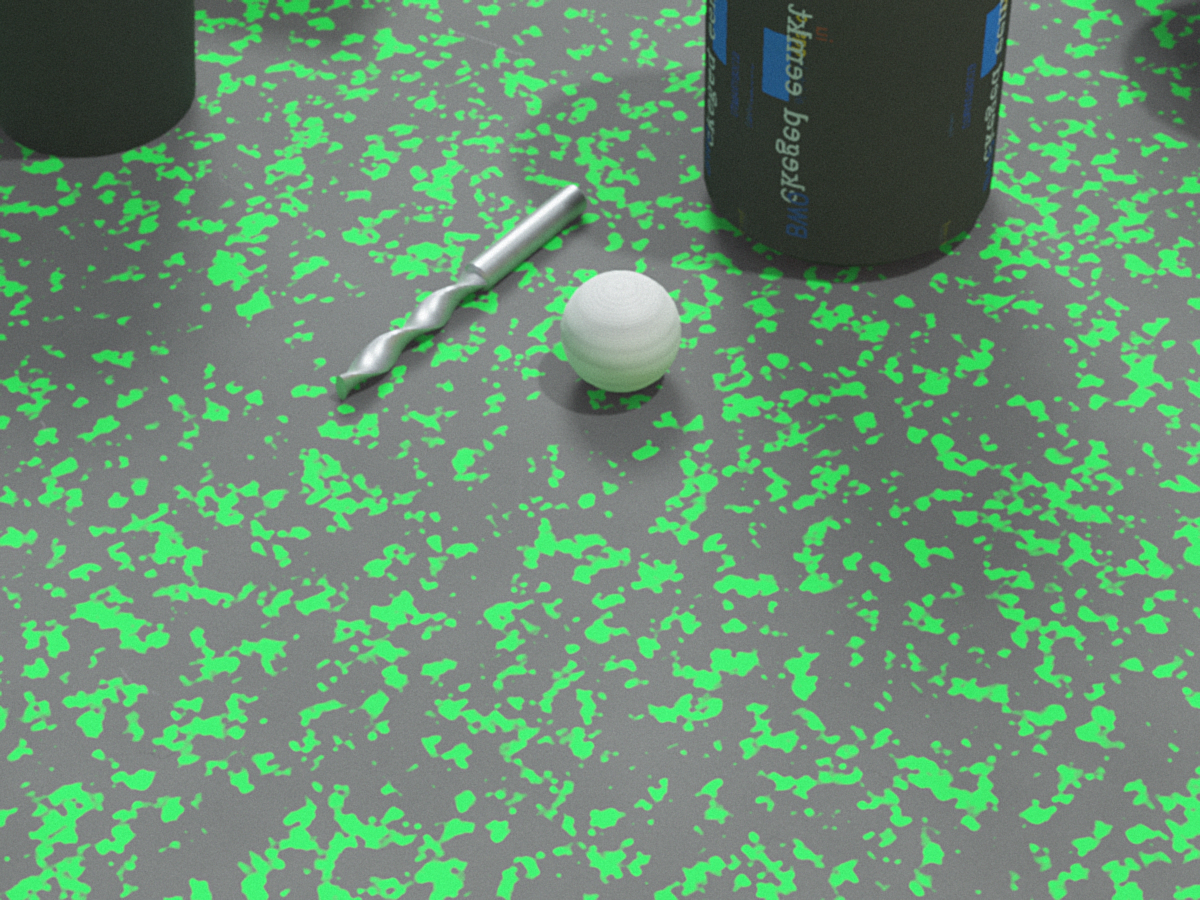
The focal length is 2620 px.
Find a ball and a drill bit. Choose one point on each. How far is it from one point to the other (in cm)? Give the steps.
Ball: at (620, 331), depth ≈ 54.2 cm
Drill bit: at (467, 283), depth ≈ 57.7 cm
Offset in the image plane ≈ 3.5 cm
Depth offset = 57.7 - 54.2 = 3.5 cm
Straight-line distance = sqrt(offset in the image plane^2 + depth offset^2) = sqrt(3.5^2 + 3.5^2) = 4.9 cm
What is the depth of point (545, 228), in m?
0.591
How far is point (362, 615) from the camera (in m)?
0.516
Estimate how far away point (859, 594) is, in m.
0.518
